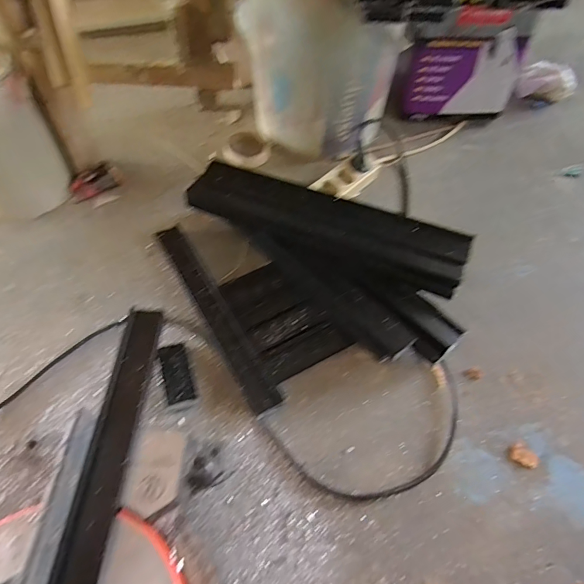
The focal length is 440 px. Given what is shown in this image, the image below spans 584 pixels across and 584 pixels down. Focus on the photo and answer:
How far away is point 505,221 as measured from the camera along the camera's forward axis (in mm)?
827

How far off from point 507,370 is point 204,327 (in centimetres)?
45.5

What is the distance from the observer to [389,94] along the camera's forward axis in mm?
885

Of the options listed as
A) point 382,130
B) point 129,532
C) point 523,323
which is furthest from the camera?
point 382,130

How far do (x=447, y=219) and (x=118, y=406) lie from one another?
0.65 meters

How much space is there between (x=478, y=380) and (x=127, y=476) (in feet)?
1.58

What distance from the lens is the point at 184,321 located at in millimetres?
671

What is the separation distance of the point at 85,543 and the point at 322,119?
739 mm

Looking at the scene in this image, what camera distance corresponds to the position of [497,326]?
676mm

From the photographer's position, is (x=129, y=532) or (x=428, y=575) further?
(x=428, y=575)

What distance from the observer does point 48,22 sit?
0.60m

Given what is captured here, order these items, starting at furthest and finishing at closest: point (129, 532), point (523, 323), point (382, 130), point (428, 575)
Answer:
point (382, 130) > point (523, 323) > point (428, 575) > point (129, 532)

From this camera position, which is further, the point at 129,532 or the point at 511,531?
the point at 511,531

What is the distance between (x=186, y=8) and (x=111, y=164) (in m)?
0.32

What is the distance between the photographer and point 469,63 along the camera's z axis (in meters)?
0.87

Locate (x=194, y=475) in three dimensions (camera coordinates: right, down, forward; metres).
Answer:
(-0.110, 0.208, 0.495)

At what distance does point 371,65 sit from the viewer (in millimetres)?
750

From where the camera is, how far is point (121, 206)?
2.609 feet

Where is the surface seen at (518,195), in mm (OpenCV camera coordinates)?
(434, -185, 839)

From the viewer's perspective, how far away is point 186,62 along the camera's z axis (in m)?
0.87

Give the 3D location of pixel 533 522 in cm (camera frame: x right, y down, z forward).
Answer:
(29.3, 28.0, 53.1)

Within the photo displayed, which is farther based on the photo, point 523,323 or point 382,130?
point 382,130

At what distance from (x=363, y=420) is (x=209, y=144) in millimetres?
614
